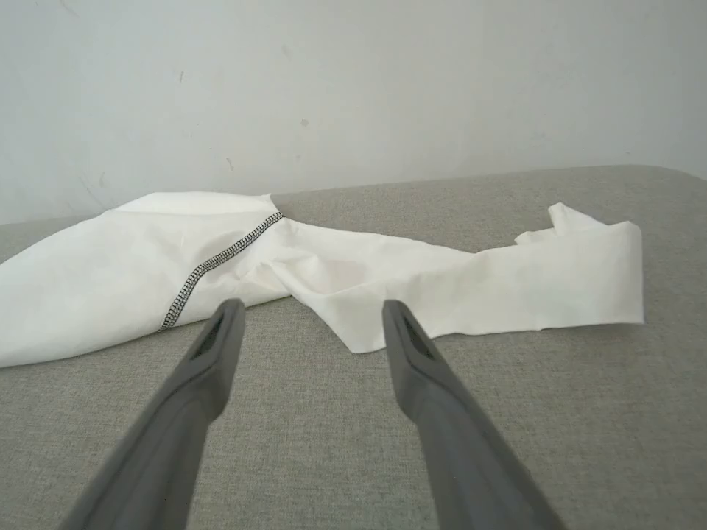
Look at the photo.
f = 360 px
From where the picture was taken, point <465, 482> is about 6.4 cm away.
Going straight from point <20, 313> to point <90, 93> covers 38.1 cm.
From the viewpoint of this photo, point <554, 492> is 16.1 cm away.
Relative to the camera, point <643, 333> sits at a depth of 22.2 cm.
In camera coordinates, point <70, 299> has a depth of 24.2 cm.
